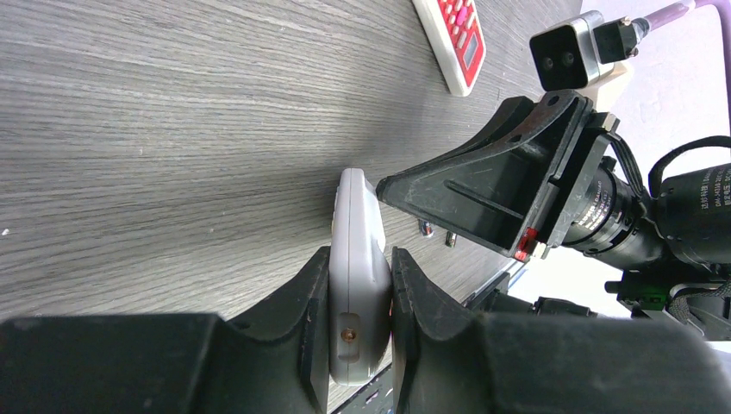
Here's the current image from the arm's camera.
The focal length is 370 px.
<question>Looking at this photo, is pixel 195,223 or pixel 376,392 farther from where the picture was taken?</question>
<answer>pixel 376,392</answer>
<question>Compute the depth of pixel 118,311 in camera coordinates. I need it in cm.</question>
<answer>14.0</answer>
<question>What's the depth of pixel 496,29 in this frame in cm?</question>
<answer>38.0</answer>
<question>For the log: distance between pixel 118,311 and pixel 203,40 in cm?</question>
<answer>10.9</answer>
